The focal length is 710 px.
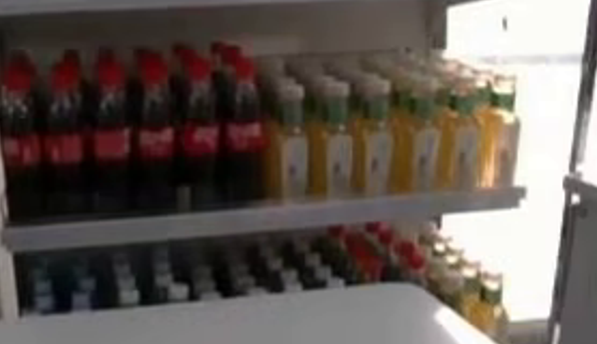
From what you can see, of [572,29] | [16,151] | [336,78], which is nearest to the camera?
[16,151]

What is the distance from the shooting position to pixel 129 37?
1.393 m

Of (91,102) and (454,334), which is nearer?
(454,334)

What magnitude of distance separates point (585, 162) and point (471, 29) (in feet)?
1.528

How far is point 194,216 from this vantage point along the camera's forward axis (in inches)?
44.24

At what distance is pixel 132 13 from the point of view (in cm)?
138.1

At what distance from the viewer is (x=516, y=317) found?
2053 millimetres

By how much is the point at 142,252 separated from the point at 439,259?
1.830 feet

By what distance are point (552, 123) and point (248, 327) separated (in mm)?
1532

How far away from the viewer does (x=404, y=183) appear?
1.240 m

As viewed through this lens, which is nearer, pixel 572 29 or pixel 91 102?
pixel 91 102

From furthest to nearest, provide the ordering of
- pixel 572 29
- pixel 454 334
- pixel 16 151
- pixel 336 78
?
pixel 572 29 > pixel 336 78 > pixel 16 151 > pixel 454 334

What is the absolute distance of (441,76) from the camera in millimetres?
1296

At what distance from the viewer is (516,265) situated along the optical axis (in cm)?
200.3

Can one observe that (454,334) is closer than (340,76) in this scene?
Yes

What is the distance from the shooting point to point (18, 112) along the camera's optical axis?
1036 mm

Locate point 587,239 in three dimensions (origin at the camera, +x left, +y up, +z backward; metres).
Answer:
(-0.417, -0.104, -1.127)

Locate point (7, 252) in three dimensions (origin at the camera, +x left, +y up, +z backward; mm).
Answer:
(456, -124, -1056)

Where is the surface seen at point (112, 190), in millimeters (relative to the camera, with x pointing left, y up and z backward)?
(296, -28, -1106)

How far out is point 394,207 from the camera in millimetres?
1212

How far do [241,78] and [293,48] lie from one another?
40.3 centimetres

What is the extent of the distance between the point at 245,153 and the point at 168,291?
25.7cm

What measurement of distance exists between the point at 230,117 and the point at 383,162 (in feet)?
0.869
